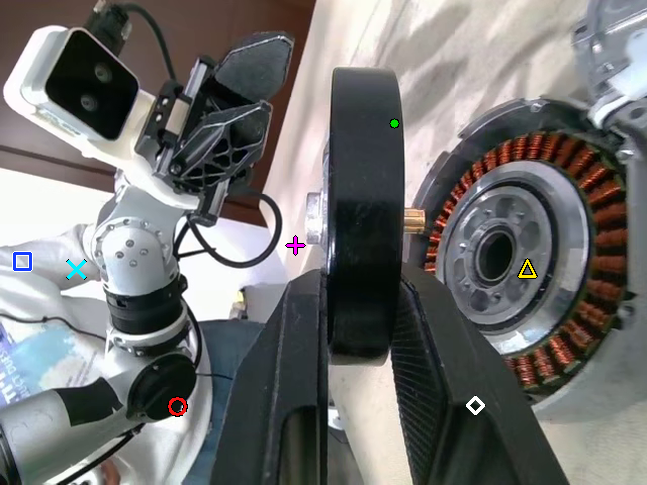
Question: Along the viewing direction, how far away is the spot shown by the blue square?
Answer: 86.1 centimeters

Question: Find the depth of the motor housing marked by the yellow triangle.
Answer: 12.2 centimeters

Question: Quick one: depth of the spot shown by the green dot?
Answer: 8.6 centimeters

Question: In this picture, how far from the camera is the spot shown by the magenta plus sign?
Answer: 42.0 centimeters

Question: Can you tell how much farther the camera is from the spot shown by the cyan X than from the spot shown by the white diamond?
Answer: 82.6 centimeters

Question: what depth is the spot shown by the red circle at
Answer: 34.2 centimeters

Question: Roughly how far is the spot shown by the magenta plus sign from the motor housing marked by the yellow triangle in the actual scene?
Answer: 31.1 centimeters

